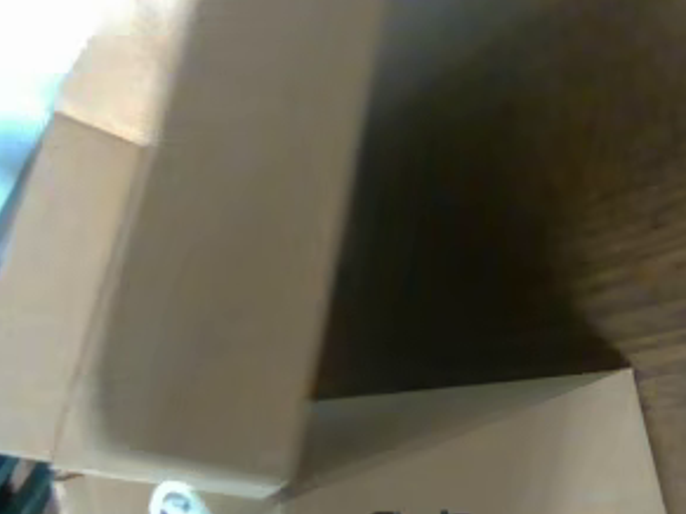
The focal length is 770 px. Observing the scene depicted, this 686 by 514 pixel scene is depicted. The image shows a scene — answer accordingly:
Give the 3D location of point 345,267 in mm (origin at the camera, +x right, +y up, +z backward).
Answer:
(2, -4, -290)

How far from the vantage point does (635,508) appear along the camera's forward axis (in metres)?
0.176

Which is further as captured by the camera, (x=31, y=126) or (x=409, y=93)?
(x=31, y=126)

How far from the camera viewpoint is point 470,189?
8.88 inches

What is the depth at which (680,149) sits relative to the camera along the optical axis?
0.542 feet

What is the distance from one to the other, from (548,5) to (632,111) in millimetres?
38

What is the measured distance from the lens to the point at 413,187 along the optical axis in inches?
9.73

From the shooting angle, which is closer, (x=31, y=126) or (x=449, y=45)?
(x=449, y=45)

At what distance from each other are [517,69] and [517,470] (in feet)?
0.349

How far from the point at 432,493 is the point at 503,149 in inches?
4.15

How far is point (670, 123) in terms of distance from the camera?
0.545 ft

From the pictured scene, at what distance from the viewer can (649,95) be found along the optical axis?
0.170 meters

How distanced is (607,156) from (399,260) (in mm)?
94

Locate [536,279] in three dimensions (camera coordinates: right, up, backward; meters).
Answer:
(0.054, -0.006, -0.209)

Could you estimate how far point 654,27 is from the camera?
0.545 feet

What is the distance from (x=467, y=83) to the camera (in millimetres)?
220

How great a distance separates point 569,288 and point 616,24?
68 mm

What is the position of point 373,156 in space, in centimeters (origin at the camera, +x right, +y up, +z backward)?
(1.1, 3.4, -26.4)

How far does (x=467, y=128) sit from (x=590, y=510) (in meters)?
0.112

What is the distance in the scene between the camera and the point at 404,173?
0.823ft
